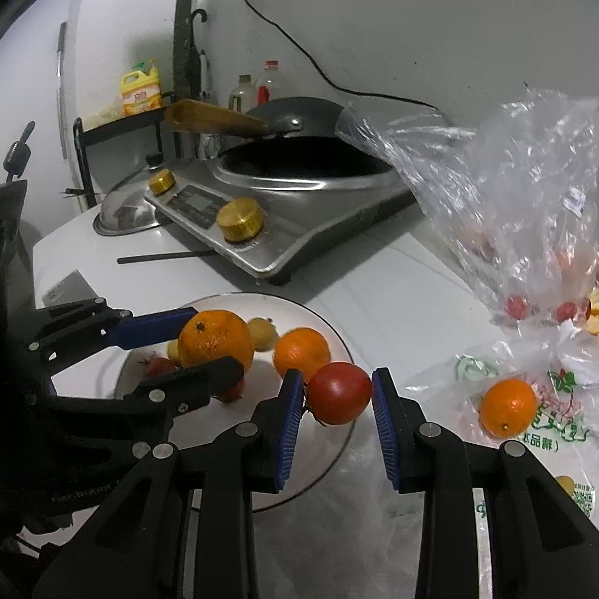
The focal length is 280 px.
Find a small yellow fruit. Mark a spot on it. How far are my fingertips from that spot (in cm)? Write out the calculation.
Where the fingertips would meet: at (338, 379), depth ≈ 12.9 cm
Small yellow fruit: at (262, 331), depth ≈ 21.4 cm
Forward = object depth - fingertip depth = 21.4 - 12.9 = 8.5 cm
Right of the fingertips ≈ -5.8 cm
Down from the fingertips ≈ -1.3 cm
Total distance = √(forward² + right² + down²) = √(8.5² + (-5.8)² + (-1.3)²) = 10.4 cm
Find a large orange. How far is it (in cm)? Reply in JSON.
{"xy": [507, 408], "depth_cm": 16.0}
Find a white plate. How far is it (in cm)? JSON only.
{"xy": [321, 443], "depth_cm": 15.6}
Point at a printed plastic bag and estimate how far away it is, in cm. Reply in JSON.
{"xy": [502, 192], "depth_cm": 23.3}
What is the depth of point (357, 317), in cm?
27.0
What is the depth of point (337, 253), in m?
0.35
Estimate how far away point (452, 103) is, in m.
0.43
